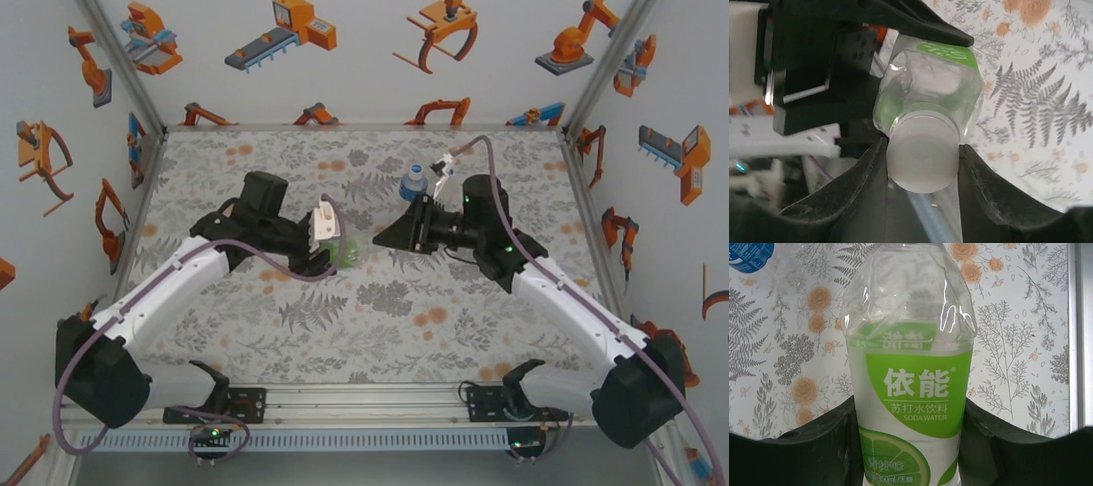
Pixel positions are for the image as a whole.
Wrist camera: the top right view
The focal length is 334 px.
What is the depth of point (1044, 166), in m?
0.379
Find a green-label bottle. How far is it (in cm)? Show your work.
Pixel: (936, 79)
Edge pixels: (875, 104), (971, 128)
Size in the image = √((971 − 875)² + (128 − 104)²) = 99 px
Real size ≈ 5.6 cm
Depth = focal length × real size / size in the image = 334 × 5.6 / 99 = 18.9 cm
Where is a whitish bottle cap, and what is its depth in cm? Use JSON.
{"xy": [920, 147], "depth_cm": 13.6}
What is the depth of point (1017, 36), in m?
0.429
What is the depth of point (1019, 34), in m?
0.429
